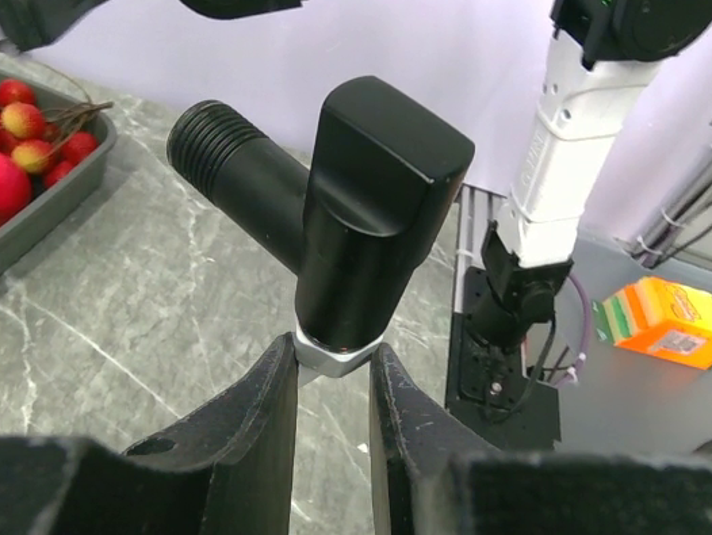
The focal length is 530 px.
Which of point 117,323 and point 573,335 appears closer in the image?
point 117,323

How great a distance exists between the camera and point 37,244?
538 millimetres

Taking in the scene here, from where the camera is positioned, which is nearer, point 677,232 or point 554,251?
point 554,251

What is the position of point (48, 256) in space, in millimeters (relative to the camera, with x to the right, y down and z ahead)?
(-310, -11, 531)

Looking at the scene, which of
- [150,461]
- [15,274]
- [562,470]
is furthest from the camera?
[15,274]

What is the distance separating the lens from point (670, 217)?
0.753m

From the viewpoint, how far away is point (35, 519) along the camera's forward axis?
33 millimetres

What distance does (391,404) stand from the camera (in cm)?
9.6

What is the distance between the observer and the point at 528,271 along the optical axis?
19.15 inches

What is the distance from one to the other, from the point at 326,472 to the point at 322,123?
413 millimetres

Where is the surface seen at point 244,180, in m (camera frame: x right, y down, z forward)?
(-0.024, -0.018, 0.113)

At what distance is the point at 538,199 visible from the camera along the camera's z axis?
0.436m

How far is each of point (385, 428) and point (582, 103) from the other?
1.168ft

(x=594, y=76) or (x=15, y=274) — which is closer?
(x=594, y=76)

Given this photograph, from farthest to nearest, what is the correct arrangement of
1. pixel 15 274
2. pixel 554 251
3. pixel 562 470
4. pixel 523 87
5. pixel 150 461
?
pixel 523 87 > pixel 15 274 > pixel 554 251 > pixel 150 461 > pixel 562 470

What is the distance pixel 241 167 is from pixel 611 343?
2.130ft

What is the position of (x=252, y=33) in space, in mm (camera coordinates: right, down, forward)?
(-140, -315, 725)

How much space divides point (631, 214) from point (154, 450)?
868 mm

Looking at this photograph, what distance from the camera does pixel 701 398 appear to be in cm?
62.6

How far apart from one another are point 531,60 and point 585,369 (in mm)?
394

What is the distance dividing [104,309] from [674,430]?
0.619 m

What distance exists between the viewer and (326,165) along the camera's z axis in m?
0.089

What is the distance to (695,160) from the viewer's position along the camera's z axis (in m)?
0.732
